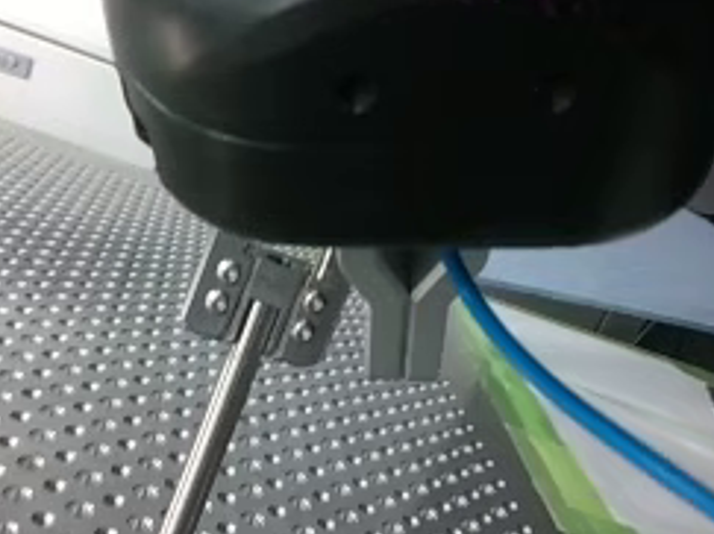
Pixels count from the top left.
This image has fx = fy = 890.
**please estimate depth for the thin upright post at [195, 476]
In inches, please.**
8

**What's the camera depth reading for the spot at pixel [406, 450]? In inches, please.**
17

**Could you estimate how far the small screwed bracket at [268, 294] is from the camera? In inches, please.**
7

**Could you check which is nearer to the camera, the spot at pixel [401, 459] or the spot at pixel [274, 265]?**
spot at pixel [274, 265]

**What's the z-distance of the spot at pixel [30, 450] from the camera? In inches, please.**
12

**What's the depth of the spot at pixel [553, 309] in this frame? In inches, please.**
36

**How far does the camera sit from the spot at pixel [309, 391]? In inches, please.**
18

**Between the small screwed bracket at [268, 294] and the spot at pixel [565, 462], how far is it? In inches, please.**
14

